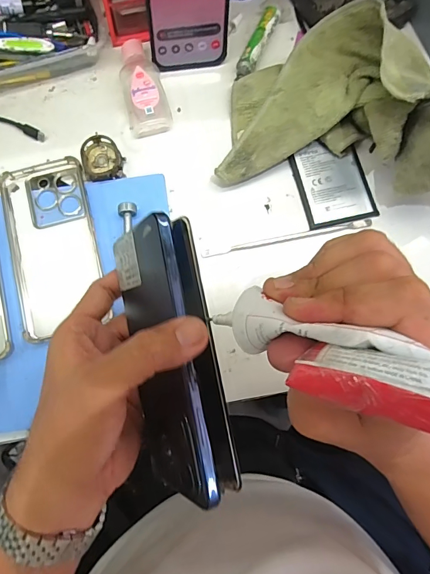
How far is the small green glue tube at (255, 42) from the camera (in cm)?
41.3
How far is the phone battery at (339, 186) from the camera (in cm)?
38.4
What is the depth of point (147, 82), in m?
0.395
